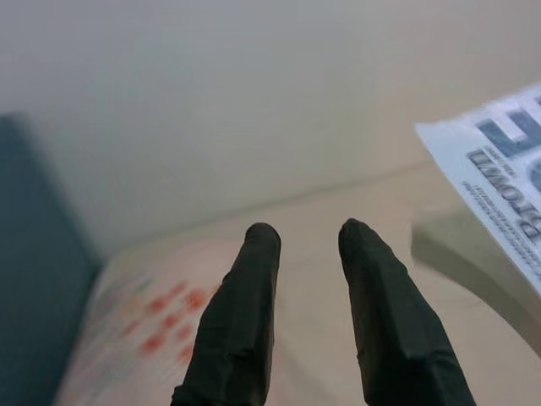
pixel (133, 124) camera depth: 90.3 centimetres
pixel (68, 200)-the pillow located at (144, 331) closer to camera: the pillow located at (144, 331)
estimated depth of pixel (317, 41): 93.3 centimetres
